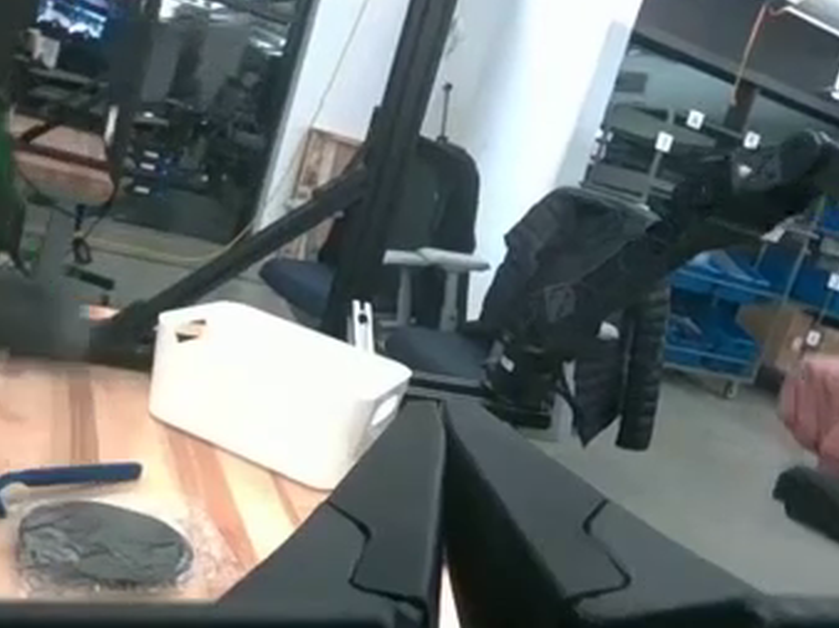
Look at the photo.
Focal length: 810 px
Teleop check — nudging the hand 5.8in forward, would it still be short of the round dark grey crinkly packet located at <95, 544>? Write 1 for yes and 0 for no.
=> 1
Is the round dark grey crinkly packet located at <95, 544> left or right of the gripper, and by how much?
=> left by 6.8in
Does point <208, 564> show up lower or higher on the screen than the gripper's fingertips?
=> lower
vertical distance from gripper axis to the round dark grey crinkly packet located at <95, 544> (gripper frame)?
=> down by 9.8in
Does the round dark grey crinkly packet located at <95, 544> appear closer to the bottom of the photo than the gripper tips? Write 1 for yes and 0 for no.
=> 1
